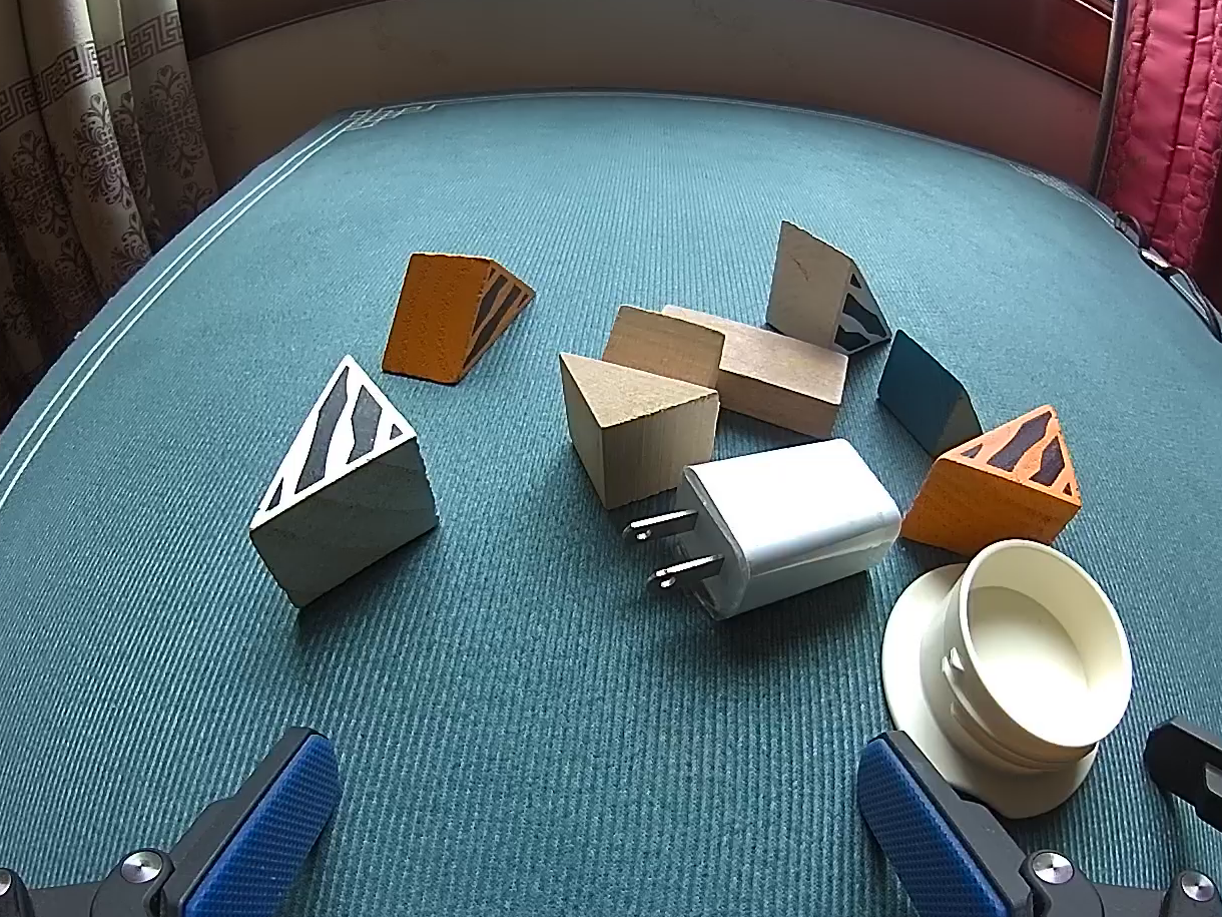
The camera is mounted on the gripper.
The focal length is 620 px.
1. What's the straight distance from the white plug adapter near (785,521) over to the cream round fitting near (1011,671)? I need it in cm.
~6.3 cm
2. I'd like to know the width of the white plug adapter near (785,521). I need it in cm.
Maybe 3.1 cm.
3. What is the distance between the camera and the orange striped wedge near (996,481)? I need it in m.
Its depth is about 0.120 m.
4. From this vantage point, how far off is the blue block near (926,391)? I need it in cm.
Somewhere near 15.6 cm.
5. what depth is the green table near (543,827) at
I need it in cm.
Roughly 10.4 cm.
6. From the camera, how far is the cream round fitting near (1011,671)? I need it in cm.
The cream round fitting near (1011,671) sits about 11.2 cm away.
